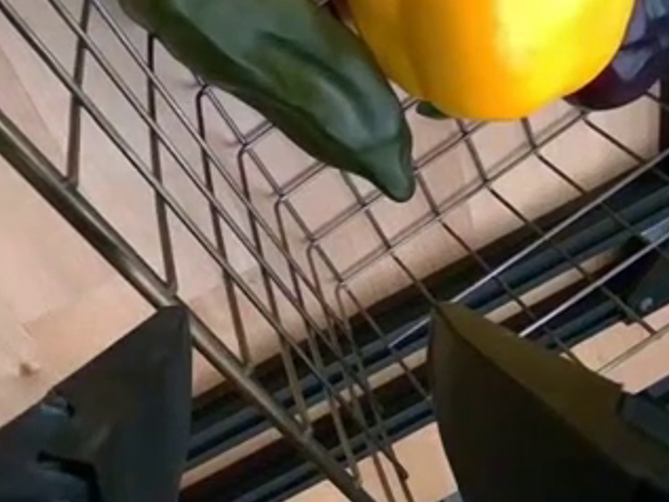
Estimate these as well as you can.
**depth check: point <136, 47> vs point <490, 239>, which is farther
Format: JSON**
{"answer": "point <490, 239>"}

**Range to the green pepper near <260, 39> (centimeters)? Format: JSON**
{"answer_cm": 18.5}

**need distance the green pepper near <260, 39> to point <102, 323>
Report lengths in centimeters. Format: JSON**
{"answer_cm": 13.8}

**Please report the distance between the lens and point <102, 323>. Report lengths in centimeters. Format: JSON**
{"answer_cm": 26.5}

**Is the gap between the camera and point <83, 287> smaller than 30 centimeters? Format: JSON**
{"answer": true}

